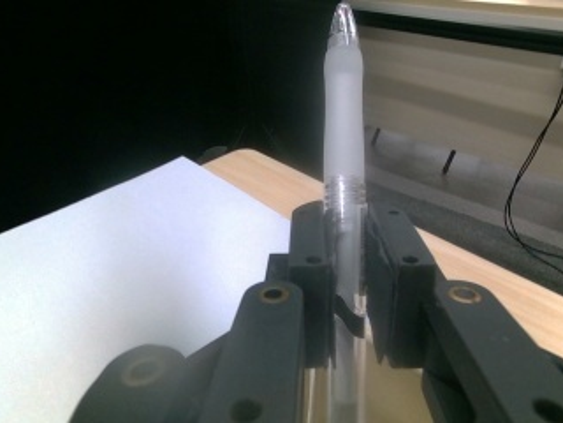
Prompt: Give me the depth of the surface at (233, 214).
Response: 0.41 m.

Prompt: I want to know how far the surface at (460, 293) is from the camera.
Response: 0.07 m.

Prompt: depth of the surface at (498, 134)
Response: 1.23 m.

Prompt: Determine whether the surface at (447, 55) is positioned at a distance of less than 2 m from the camera.
Response: Yes.

Prompt: Tell me the distance from the viewpoint to the surface at (43, 97).
Response: 0.78 m.

Prompt: Given the surface at (46, 371) and the surface at (34, 304), return the one closer to the camera.
Response: The surface at (46, 371).

Prompt: Estimate the distance that separates the surface at (447, 55) and the surface at (43, 97).
Response: 1.15 m.

